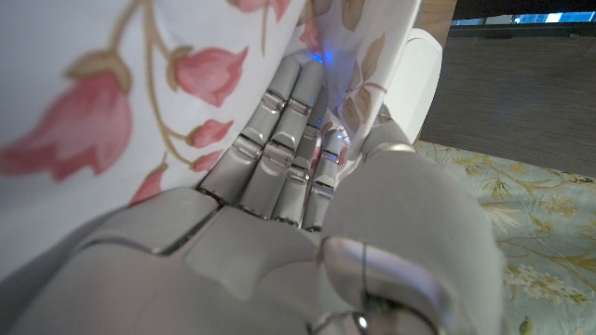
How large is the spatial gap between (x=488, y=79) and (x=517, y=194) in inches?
45.74

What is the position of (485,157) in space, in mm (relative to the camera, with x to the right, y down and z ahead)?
(620, -53, 697)

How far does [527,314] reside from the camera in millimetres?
334

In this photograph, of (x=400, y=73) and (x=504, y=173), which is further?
(x=504, y=173)

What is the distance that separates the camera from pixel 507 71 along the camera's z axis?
130.0 cm

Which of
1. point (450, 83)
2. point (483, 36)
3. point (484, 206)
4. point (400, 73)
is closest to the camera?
point (400, 73)

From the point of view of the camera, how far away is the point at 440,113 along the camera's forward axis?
63.72 inches

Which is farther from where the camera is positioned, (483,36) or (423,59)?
(483,36)

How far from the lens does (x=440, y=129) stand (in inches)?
65.27

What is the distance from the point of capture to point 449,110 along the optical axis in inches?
61.94

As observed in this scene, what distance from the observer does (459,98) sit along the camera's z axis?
1.507 m

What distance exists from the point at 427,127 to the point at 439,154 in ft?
3.793

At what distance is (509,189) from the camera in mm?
625

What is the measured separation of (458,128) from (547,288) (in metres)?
1.518

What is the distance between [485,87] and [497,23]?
1.116ft

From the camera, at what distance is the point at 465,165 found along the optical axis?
702mm

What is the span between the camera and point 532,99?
1275mm

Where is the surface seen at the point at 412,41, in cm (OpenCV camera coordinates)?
(12.3, -13.7, 23.0)

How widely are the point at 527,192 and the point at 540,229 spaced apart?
0.430 feet

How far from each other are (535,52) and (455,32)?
0.433 meters

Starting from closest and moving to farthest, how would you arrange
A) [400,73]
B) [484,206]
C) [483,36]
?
1. [400,73]
2. [484,206]
3. [483,36]

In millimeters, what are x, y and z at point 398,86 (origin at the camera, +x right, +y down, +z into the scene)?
(112, -95, 241)

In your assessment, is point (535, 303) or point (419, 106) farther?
point (535, 303)
